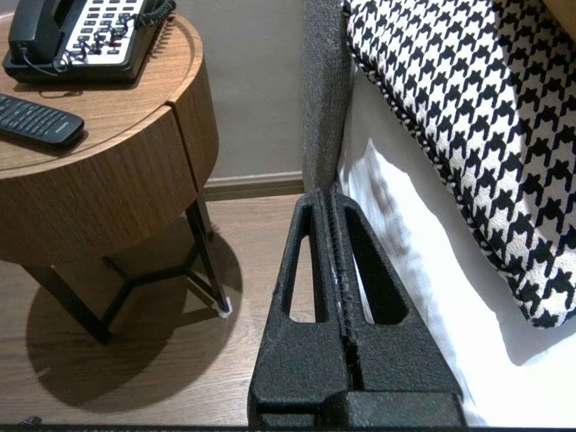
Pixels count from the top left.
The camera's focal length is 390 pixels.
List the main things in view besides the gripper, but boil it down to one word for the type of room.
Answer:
Bedroom
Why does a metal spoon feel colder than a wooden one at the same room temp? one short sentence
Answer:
Metal conducts heat away from your hand faster than wood does.
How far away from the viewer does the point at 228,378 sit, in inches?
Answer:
32.3
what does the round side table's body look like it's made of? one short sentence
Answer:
It looks like wood or a wood-grain veneer.
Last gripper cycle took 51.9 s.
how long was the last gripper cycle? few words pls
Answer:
51.9 seconds
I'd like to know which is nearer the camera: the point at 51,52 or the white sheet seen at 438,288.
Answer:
white sheet seen at 438,288
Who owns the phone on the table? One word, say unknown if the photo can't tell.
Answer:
Unknown
